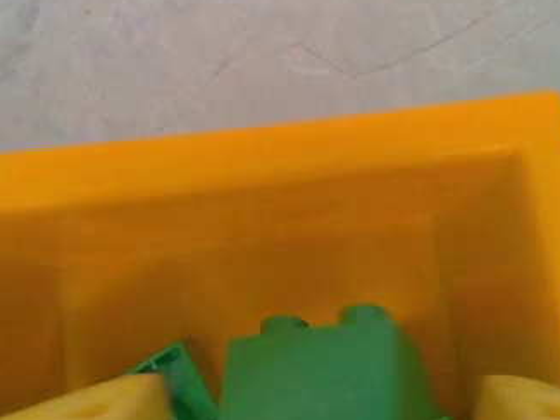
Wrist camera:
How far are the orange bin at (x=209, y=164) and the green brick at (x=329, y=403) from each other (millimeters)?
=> The distance is about 49 mm.
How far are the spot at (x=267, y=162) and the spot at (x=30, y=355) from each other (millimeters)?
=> The distance is about 77 mm.
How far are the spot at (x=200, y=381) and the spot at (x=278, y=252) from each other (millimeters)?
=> The distance is about 38 mm.
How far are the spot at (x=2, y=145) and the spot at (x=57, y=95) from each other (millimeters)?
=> The distance is about 20 mm.
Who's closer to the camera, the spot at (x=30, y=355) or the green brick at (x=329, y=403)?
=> The green brick at (x=329, y=403) is the nearer one.
